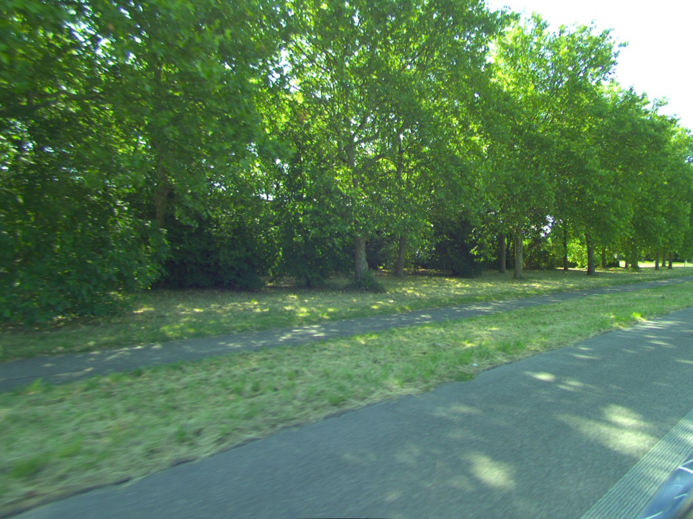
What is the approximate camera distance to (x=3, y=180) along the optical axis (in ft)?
33.6

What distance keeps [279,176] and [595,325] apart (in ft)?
46.3

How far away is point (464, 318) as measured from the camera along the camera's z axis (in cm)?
1142

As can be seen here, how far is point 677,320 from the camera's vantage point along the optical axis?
1026 cm

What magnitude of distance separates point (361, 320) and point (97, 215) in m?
7.38

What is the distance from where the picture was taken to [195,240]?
55.9 feet

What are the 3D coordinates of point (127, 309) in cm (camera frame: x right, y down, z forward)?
(-657, 145, 1291)

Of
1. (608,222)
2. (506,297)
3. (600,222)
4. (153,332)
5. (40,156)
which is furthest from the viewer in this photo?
(608,222)

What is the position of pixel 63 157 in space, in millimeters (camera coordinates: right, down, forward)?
(-6149, -2131, 9313)

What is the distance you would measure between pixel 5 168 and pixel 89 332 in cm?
487

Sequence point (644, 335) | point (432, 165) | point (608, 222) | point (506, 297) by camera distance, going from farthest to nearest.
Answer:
1. point (608, 222)
2. point (506, 297)
3. point (432, 165)
4. point (644, 335)

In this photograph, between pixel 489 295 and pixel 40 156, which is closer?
pixel 40 156

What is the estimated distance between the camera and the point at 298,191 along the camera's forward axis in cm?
2073

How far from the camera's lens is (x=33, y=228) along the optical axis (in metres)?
9.79

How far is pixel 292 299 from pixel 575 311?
900 centimetres

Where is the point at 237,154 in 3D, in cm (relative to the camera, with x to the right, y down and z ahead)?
(-219, -203, 859)

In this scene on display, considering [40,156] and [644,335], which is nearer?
[644,335]

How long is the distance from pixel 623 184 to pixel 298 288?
60.1 ft

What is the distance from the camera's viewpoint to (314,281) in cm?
1966

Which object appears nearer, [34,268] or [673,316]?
[34,268]

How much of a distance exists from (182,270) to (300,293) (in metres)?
5.00

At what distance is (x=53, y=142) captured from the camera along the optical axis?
9.42 m

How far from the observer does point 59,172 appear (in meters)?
9.23
